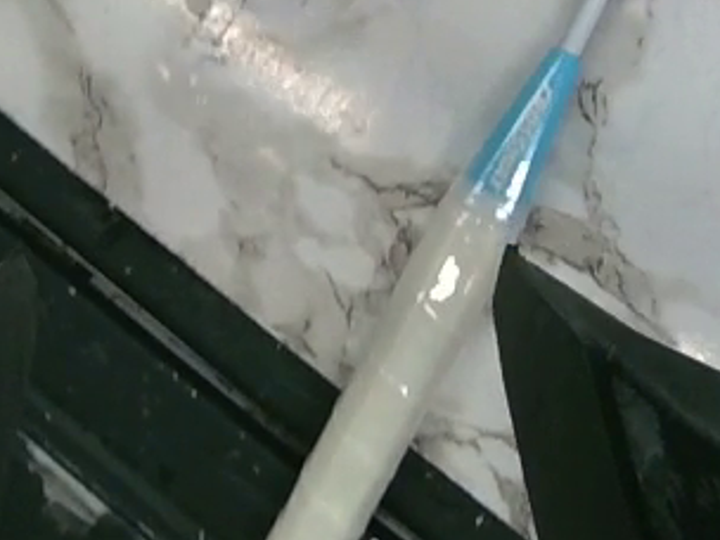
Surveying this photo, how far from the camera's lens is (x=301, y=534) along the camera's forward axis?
1.002ft

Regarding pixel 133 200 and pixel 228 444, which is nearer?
pixel 133 200

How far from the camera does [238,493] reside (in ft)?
1.109

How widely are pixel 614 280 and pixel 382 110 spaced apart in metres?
0.086

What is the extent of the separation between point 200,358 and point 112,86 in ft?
0.326

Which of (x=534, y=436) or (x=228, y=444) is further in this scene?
(x=228, y=444)

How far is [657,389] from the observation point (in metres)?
0.095

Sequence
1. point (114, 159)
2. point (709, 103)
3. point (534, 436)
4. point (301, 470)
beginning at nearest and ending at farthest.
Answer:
point (534, 436) < point (709, 103) < point (114, 159) < point (301, 470)

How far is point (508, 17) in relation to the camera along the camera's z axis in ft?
0.877

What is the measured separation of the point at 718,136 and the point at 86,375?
0.227 metres

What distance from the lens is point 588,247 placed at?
11.12 inches

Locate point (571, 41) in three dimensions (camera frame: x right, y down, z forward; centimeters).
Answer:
(6.0, -6.5, 26.2)

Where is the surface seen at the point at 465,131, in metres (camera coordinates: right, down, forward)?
(0.032, -0.042, 0.280)

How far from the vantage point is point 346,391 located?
297 millimetres

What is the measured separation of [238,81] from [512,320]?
177 mm

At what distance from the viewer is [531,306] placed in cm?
13.0

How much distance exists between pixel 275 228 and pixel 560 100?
0.330 feet

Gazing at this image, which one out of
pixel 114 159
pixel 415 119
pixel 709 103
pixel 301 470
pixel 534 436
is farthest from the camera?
pixel 301 470

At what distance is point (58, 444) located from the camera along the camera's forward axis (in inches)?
13.66

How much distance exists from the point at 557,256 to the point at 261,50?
0.111m

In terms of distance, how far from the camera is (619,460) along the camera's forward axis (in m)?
0.096

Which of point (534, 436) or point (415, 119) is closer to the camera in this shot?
point (534, 436)

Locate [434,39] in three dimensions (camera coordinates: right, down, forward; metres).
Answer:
(0.022, -0.069, 0.274)
